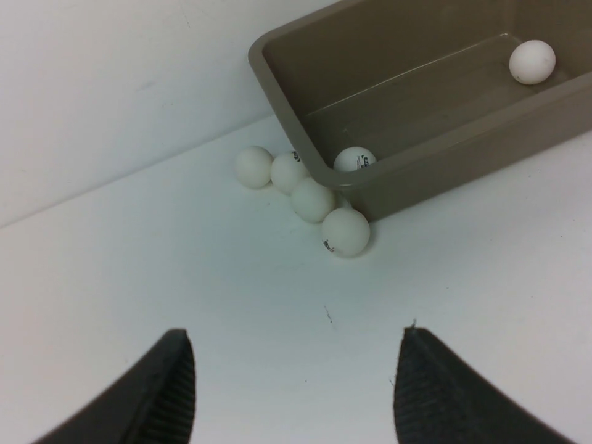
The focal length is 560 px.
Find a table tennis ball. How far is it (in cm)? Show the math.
Position in the image: (533, 60)
Edges: (517, 47), (547, 77)
Span in the image = √((547 − 517)² + (77 − 47)²) = 42 px
Physical span ≈ 3.9 cm
Depth = focal length × physical span / span in the image = 560 × 3.9 / 42 = 52.0 cm
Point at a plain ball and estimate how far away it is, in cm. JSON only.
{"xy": [314, 202], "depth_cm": 45.8}
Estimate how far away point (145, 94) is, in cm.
52.3
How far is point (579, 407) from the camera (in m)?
0.35
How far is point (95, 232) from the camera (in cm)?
53.9
